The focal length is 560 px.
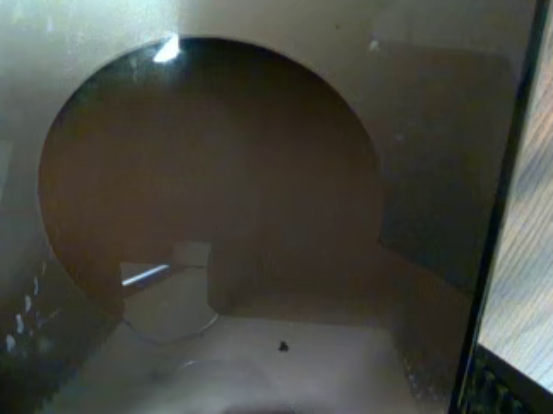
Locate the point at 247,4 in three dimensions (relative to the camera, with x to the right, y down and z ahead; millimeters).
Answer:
(-3, -24, 64)

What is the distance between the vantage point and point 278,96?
0.070 metres

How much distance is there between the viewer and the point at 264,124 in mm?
72

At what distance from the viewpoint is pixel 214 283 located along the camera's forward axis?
84 mm

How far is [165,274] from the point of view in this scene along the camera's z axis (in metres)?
0.084

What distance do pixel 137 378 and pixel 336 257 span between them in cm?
4.0

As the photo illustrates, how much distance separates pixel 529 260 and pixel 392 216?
11.16 inches

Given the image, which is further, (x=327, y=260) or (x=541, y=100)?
(x=541, y=100)

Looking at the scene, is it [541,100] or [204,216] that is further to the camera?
[541,100]

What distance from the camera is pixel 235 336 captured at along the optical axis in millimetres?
89

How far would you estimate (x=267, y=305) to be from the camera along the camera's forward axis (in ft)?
0.280

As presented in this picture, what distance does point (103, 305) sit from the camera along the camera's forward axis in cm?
8.6

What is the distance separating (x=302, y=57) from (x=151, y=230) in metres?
0.033

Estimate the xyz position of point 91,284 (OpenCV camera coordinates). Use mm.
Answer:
(-29, 12, 85)

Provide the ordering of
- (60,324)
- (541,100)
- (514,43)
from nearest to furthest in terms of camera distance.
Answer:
1. (514,43)
2. (60,324)
3. (541,100)

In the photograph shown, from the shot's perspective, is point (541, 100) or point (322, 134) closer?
point (322, 134)

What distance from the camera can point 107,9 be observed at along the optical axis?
0.064 meters

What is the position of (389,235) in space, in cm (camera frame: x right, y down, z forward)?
(1.6, 0.4, 8.0)

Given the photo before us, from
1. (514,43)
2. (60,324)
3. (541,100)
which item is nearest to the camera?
(514,43)

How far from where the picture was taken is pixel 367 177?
0.248ft

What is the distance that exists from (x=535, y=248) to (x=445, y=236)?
269 millimetres

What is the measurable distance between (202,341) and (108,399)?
0.070ft
